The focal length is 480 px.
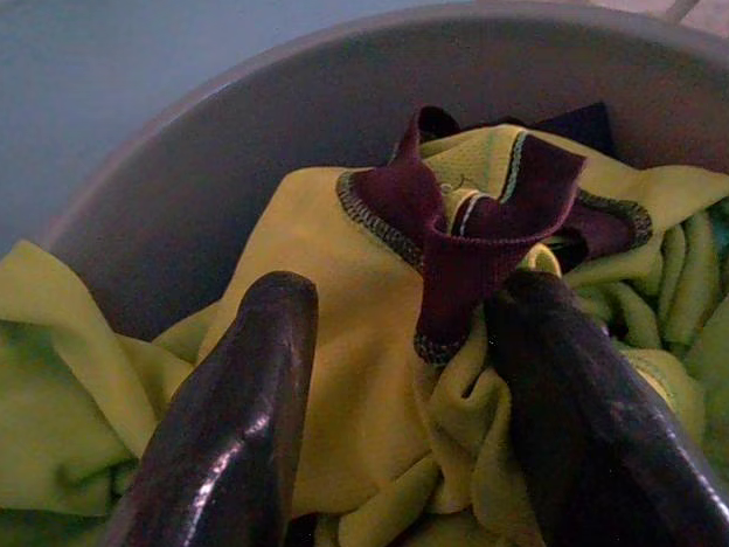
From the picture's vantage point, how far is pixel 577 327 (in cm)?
7.0

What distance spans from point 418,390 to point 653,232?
0.112m

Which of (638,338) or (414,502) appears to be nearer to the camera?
(414,502)

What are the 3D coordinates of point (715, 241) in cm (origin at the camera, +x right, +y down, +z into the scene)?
(11.9, -1.1, 15.7)

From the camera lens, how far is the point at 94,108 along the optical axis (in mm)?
243

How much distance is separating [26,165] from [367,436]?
0.797 ft

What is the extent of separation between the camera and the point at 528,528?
7.6 cm

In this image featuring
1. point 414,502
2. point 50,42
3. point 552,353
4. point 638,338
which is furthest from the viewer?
point 50,42

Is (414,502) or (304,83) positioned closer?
(414,502)

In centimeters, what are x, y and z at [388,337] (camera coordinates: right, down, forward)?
(0.6, 1.5, 11.0)

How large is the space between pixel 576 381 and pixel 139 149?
228mm

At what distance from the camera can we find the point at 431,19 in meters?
0.221

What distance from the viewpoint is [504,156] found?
11.1 centimetres

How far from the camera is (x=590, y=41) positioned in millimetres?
192

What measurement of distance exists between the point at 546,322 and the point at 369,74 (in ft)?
0.672

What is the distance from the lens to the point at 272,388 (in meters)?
0.063

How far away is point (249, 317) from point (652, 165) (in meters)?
0.192

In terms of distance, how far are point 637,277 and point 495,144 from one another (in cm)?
7.5

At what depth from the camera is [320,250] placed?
131mm

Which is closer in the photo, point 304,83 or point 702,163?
point 702,163

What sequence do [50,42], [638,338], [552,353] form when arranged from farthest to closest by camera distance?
[50,42] → [638,338] → [552,353]

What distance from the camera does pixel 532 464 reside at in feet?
0.233

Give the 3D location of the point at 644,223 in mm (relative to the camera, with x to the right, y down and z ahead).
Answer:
(91, -16, 150)
